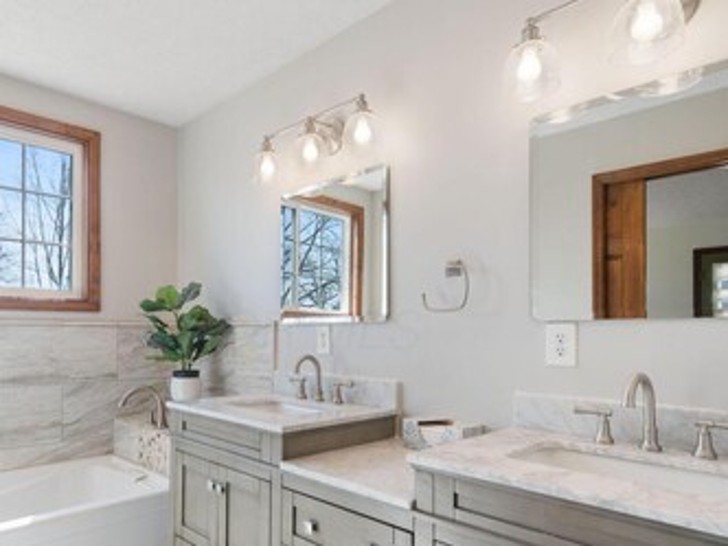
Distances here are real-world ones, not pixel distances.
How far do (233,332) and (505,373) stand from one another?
154cm

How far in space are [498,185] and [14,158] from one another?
2.48 meters

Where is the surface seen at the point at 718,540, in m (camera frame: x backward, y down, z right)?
(-0.88, 0.44, 0.55)

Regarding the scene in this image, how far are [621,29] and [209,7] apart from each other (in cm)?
148

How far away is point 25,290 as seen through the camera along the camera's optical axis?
2.53 meters

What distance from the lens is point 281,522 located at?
4.92ft

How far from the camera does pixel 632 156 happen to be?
160cm

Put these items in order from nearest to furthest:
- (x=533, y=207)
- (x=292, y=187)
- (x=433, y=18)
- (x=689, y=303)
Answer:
(x=689, y=303)
(x=533, y=207)
(x=433, y=18)
(x=292, y=187)

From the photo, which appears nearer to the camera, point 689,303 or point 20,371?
point 689,303

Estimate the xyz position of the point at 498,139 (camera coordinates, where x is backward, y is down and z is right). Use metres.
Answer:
(-1.83, -0.42, 0.41)

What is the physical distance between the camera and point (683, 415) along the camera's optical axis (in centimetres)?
141

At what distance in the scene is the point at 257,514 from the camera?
5.19ft

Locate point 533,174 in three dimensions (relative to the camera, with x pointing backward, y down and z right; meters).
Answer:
(-1.74, -0.29, 0.49)

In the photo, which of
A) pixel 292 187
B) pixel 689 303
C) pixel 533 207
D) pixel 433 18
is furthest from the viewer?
pixel 292 187

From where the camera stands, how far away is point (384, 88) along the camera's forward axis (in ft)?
7.17

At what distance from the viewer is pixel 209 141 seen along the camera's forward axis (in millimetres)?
3020

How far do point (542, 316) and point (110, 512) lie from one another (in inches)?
72.4

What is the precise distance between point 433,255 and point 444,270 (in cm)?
8

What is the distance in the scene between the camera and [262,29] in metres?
2.30

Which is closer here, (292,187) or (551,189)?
(551,189)

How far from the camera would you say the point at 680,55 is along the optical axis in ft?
5.07

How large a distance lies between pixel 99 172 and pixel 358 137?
1.68m

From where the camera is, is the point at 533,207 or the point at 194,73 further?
the point at 194,73
